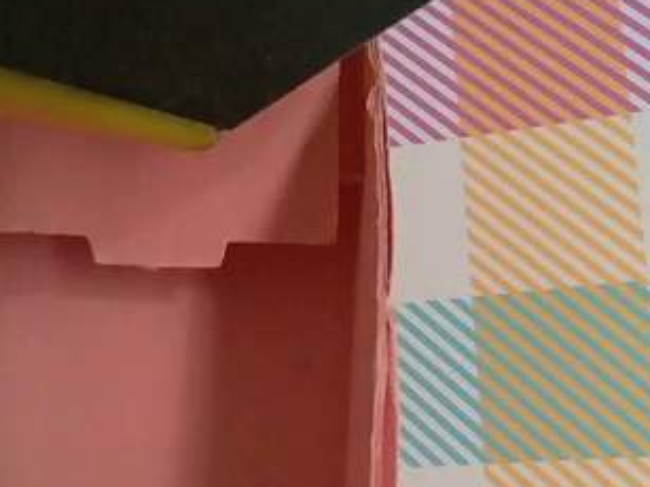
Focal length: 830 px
> Can you tell how far the pink wall at pixel x=26, y=475 is from the camera?
12.4cm
> What's the z-distance of the spot at pixel x=138, y=447 from the camera?
12.3cm
> How far off is the spot at pixel x=331, y=272 from whoever took this picture?
12.2cm
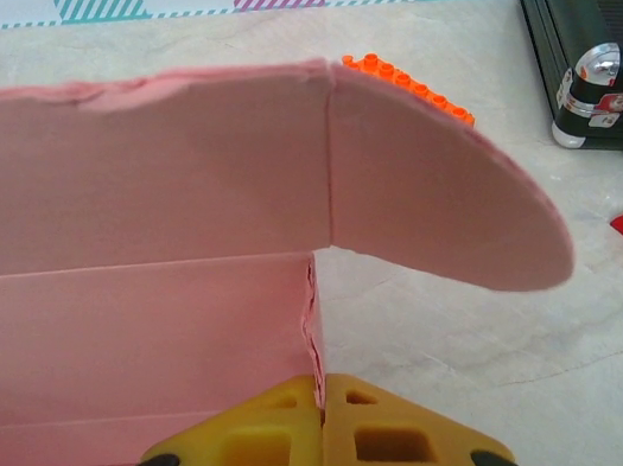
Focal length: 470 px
> Can you tell how far the spot at pixel x=306, y=127 is from the camera?
6.3cm
> What's the z-distance of the back wall at pixel x=131, y=215 from the camera?
7.4cm
> How far off is the spot at pixel x=469, y=246 from whoever took this picture?
7.9cm
